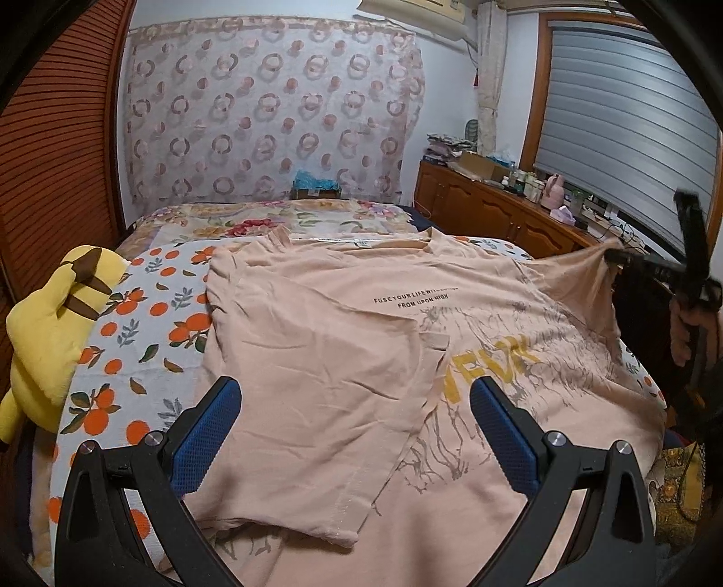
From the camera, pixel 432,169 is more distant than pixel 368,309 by 1.76 metres.
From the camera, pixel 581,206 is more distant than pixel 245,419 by 1.05 metres.
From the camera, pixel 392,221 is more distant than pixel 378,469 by 1.14 metres.
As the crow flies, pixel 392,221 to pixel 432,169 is 1.11 metres.
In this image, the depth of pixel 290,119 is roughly 1.65 metres.
